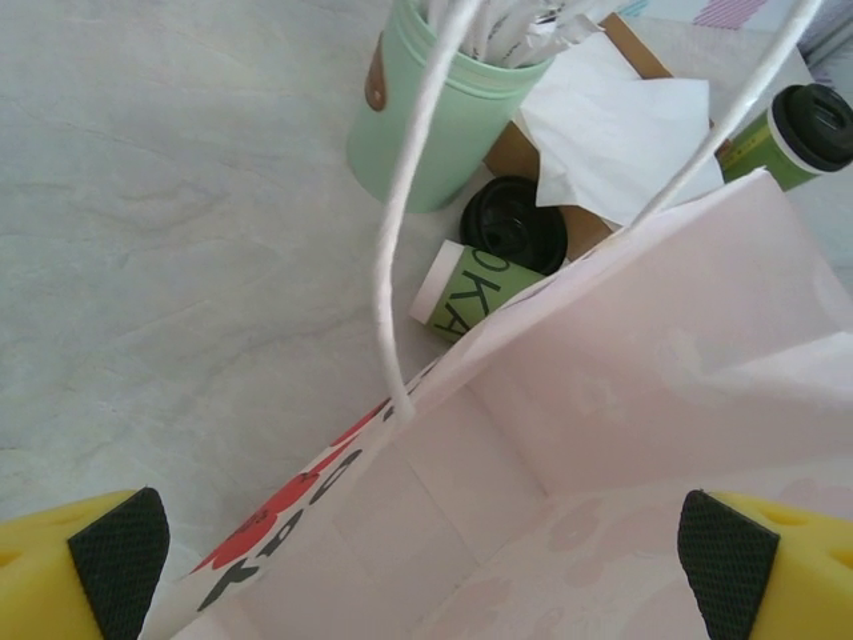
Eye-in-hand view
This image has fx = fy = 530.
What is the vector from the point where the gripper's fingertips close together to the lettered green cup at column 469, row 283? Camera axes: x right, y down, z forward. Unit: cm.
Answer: (3.3, -6.0, 25.3)
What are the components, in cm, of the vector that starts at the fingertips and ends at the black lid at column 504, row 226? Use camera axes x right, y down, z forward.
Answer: (6.9, -11.4, 33.8)
